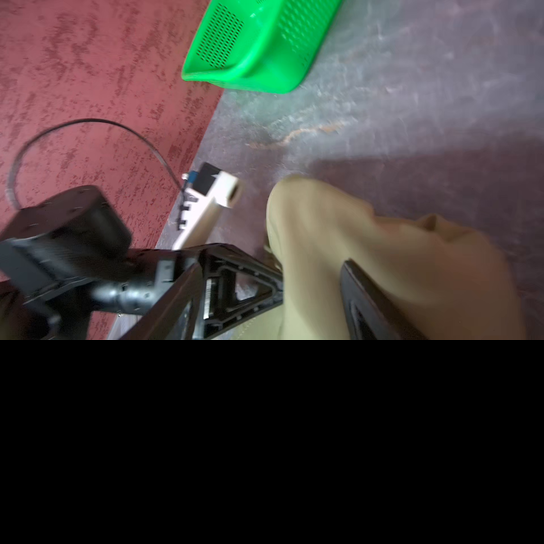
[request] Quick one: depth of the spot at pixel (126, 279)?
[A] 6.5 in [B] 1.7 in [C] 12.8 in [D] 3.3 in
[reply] A
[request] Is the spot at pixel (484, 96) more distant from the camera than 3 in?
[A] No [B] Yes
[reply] B
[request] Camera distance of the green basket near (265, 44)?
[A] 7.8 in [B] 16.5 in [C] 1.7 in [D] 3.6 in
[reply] A
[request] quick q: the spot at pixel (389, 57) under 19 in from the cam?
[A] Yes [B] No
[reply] A
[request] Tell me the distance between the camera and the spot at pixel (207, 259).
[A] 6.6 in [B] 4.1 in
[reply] A
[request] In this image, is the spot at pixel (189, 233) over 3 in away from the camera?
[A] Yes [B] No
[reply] A
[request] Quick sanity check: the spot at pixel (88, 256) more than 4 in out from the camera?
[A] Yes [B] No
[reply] A
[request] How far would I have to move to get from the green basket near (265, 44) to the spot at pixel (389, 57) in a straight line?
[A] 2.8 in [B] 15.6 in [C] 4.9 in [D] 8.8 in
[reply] C
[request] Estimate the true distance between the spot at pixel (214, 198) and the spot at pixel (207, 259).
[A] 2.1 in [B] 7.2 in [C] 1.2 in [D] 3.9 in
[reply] A
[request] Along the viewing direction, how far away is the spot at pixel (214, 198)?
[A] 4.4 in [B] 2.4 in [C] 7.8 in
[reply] C
